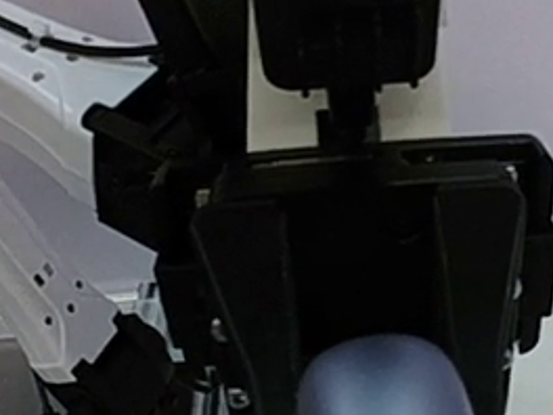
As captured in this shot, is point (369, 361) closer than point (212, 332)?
Yes

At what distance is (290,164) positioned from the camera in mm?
171

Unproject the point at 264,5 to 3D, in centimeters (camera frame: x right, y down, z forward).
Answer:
(-0.3, -3.7, 13.0)

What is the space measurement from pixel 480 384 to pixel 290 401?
0.04 m

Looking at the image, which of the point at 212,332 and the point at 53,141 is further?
the point at 53,141

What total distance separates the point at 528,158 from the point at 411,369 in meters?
0.09

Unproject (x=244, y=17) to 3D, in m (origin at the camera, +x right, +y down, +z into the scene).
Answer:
(-0.011, -0.060, 0.223)

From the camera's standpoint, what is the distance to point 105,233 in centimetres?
72.2

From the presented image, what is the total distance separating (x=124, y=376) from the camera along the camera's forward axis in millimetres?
482

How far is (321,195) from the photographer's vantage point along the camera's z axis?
0.16 m

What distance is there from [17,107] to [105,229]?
1.378ft

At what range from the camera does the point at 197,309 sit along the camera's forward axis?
187mm

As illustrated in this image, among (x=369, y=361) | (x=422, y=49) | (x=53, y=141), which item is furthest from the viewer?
(x=53, y=141)

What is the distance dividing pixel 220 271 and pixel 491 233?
0.183 ft

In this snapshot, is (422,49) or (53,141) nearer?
(422,49)

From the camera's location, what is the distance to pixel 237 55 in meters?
0.23

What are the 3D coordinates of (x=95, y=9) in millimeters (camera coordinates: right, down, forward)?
(-153, -164, 571)

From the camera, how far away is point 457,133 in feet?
2.03

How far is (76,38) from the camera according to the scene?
1.082 ft

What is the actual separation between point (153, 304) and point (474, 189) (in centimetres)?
61.7

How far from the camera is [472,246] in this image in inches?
5.53

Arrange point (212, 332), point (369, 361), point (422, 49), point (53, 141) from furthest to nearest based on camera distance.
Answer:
point (53, 141) → point (212, 332) → point (422, 49) → point (369, 361)

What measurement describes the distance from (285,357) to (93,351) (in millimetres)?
368
